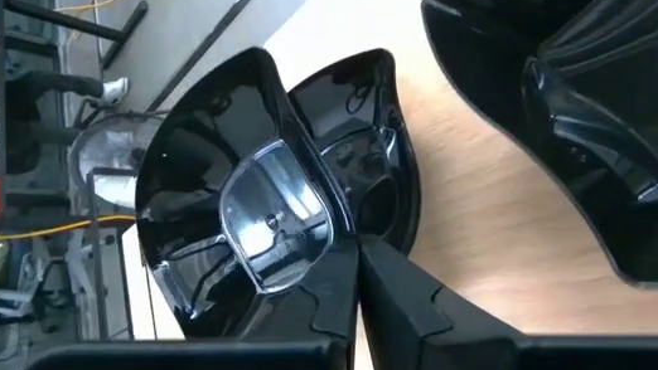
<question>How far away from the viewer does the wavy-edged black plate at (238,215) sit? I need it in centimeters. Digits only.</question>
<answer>13.0</answer>
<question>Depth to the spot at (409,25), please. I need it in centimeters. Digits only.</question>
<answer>15.4</answer>
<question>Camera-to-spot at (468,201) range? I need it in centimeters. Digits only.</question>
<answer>13.4</answer>
